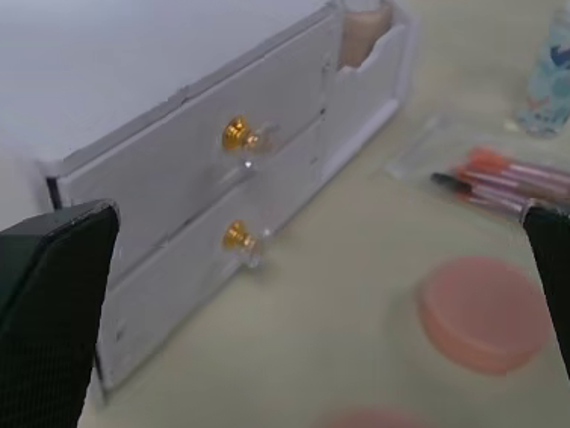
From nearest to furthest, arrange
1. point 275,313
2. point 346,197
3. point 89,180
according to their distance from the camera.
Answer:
point 89,180 < point 275,313 < point 346,197

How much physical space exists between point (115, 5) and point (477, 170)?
0.227 metres

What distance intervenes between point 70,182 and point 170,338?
11.5cm

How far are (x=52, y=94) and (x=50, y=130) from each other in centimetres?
2.0

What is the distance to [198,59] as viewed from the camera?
205 mm

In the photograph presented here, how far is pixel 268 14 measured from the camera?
236mm

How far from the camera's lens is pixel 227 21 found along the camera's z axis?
229 mm

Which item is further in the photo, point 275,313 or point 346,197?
point 346,197

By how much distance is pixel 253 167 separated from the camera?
0.244 meters

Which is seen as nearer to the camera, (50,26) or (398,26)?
(50,26)

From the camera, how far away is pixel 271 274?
29.1 cm

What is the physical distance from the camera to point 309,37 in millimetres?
244

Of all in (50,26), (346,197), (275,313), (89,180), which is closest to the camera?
(89,180)

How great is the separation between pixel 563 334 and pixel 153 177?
13.8 cm

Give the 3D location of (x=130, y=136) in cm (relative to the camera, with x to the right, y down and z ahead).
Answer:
(-4.7, -2.4, 17.9)

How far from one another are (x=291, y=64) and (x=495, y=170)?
0.171 metres

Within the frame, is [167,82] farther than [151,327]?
No

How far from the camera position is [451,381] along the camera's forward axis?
253 mm

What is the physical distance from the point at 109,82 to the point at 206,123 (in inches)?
1.43

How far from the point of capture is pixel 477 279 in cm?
28.0

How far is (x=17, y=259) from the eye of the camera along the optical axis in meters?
0.071

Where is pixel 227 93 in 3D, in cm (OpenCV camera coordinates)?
(-2.1, -4.4, 21.1)

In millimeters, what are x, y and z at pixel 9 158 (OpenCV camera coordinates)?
(-73, -15, 153)
